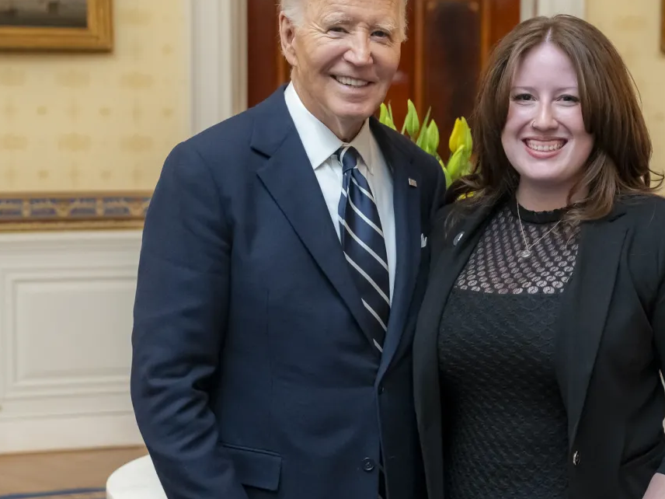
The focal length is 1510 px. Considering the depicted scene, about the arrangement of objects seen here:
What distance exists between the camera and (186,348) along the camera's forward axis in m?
2.11

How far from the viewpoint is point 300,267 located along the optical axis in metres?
2.17

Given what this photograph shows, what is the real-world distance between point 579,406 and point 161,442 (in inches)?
22.9

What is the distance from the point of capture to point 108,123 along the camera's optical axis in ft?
21.9

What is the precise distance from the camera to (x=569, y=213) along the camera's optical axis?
7.19ft

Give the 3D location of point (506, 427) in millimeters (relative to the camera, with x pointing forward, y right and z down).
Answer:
(2160, 250, 257)

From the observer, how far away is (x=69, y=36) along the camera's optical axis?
21.5 ft

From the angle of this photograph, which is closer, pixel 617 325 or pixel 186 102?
pixel 617 325

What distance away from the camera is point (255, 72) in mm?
6974

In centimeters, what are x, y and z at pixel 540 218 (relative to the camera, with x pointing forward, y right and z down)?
(223, 31, -5)

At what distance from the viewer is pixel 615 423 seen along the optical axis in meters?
2.10

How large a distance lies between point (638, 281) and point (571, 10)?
470cm

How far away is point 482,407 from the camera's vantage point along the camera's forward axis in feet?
7.14

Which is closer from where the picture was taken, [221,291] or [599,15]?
[221,291]

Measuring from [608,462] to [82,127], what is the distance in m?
4.85

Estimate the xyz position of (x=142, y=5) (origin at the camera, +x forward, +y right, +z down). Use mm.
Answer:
(6676, -823, -1060)

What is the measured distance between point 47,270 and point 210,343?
464cm

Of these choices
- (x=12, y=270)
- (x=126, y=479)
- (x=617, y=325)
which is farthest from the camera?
(x=12, y=270)

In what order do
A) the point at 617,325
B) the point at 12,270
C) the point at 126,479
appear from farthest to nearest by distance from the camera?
the point at 12,270
the point at 126,479
the point at 617,325

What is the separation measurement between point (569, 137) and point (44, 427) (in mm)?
4868

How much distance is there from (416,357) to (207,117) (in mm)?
4631

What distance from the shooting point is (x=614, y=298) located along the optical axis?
2094 millimetres

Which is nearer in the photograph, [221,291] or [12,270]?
[221,291]
